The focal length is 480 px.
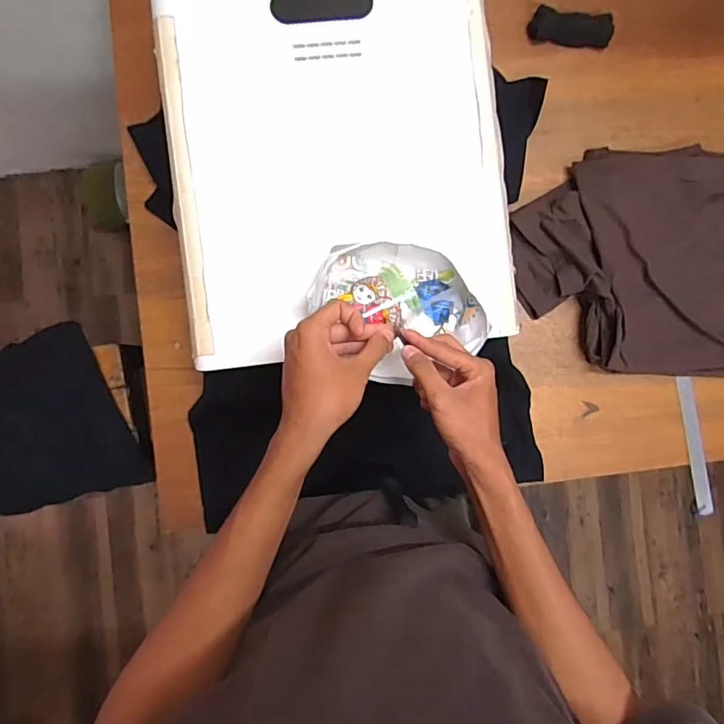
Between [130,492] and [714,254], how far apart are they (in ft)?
5.064

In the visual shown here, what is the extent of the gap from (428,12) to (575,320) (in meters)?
0.480

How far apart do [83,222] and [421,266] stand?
1.375 meters

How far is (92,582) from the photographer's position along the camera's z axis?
1.499 metres

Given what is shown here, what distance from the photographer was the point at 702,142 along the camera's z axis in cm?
78.5

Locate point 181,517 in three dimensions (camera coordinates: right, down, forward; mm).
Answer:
(-273, 235, 723)

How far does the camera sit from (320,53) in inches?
22.90

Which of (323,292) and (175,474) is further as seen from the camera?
(175,474)

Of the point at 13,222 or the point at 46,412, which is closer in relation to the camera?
the point at 46,412

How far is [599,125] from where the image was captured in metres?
0.770

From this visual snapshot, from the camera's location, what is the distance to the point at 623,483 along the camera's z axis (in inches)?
61.44

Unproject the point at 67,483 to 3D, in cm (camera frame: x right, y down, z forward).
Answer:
(-62.1, 25.6, 101.4)

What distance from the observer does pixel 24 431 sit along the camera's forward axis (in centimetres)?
98.0

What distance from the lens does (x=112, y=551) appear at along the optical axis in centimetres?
148.3

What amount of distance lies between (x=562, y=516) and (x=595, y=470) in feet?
2.933

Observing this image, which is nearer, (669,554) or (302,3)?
(302,3)

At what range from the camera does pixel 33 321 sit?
1.571 metres

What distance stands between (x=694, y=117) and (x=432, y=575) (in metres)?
0.851

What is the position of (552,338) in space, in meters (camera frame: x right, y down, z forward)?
(0.311, -0.038, 0.774)

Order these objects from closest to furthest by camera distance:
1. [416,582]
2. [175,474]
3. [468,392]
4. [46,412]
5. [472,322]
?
1. [416,582]
2. [468,392]
3. [472,322]
4. [175,474]
5. [46,412]

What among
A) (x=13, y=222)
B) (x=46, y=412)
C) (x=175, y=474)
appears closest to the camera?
(x=175, y=474)

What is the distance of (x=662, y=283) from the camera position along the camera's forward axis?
0.767m

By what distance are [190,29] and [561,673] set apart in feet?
2.500
